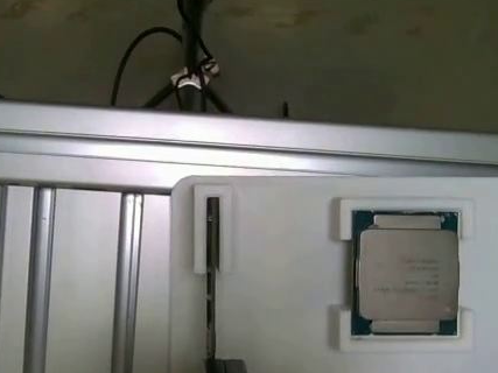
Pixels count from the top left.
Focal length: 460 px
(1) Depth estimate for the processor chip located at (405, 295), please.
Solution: 18.9 centimetres
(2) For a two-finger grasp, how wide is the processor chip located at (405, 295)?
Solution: 4.3 centimetres
